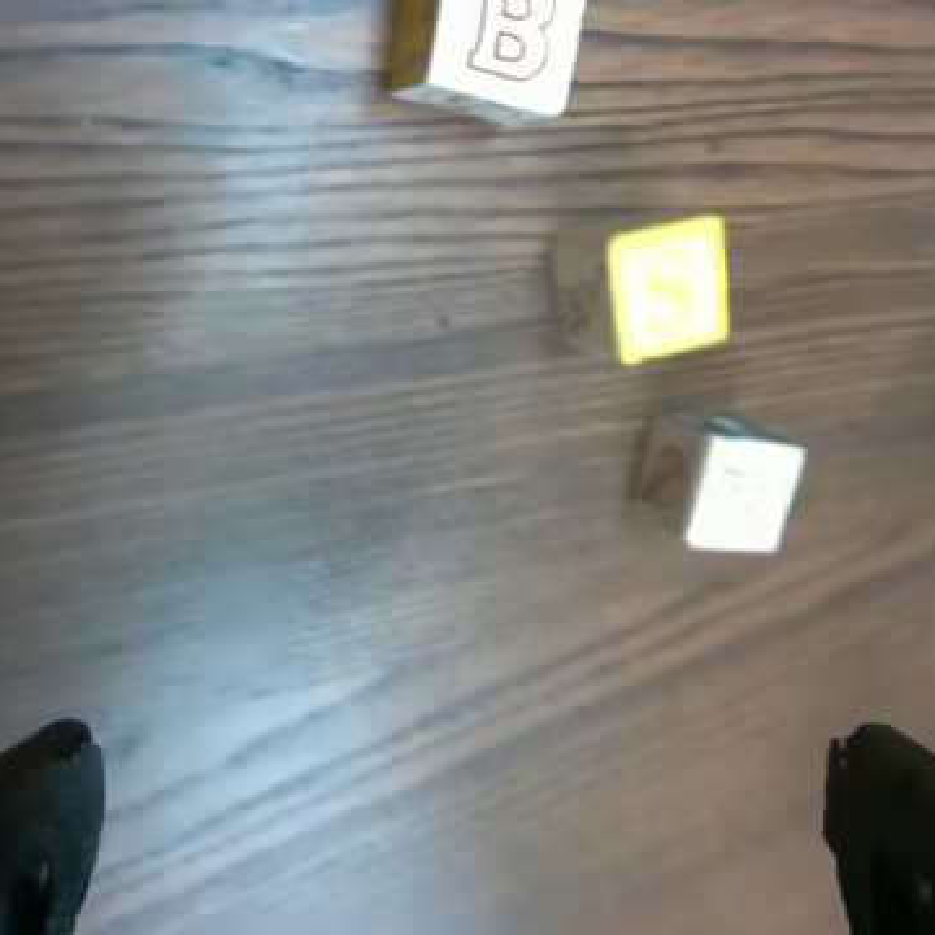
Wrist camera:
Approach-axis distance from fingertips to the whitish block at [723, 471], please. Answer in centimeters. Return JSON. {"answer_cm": 12.4}
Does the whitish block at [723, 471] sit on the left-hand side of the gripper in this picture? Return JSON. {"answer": false}
